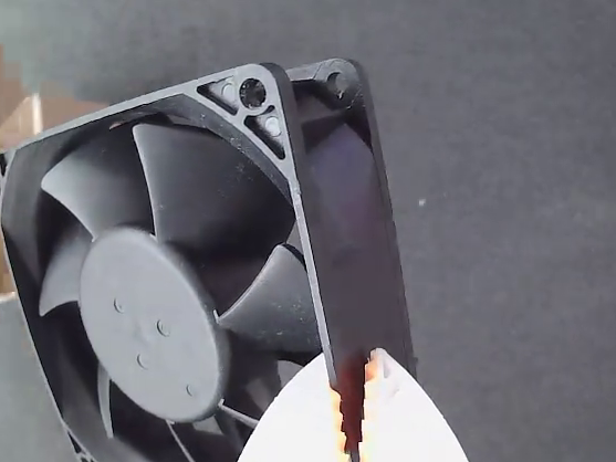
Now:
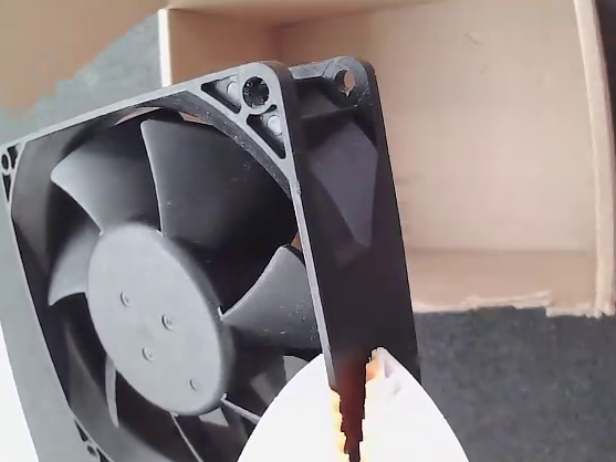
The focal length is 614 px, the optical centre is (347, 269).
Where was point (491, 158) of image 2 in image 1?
hidden
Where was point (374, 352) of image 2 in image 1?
moved
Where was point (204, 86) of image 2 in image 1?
moved
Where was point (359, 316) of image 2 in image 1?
moved
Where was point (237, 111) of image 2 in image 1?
moved
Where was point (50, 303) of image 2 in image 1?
moved
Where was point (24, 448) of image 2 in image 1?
out of view
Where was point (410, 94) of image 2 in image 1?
hidden
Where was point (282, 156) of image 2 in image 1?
moved
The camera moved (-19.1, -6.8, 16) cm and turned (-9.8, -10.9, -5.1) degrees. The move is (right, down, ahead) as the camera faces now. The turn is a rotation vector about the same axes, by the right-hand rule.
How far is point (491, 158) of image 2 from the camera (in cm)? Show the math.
In image 1: hidden, so can't triangulate
Estimated depth: about 27.7 cm
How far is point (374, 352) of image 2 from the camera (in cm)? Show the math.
In image 1: it moved, so can't triangulate
Estimated depth: about 14.9 cm
